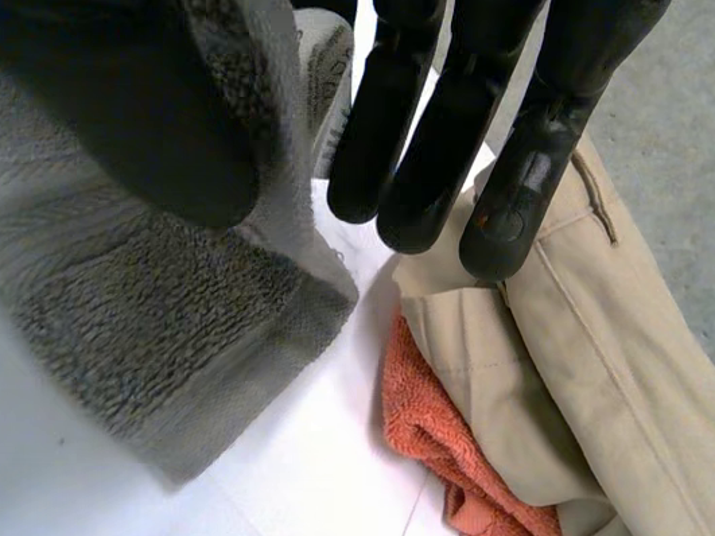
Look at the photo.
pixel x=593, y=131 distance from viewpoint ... 0.588 m
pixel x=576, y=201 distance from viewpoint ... 0.214 m
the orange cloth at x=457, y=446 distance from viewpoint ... 0.223 m
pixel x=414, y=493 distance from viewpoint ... 0.247 m
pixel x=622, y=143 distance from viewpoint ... 0.581 m
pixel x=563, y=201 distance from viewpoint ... 0.212 m
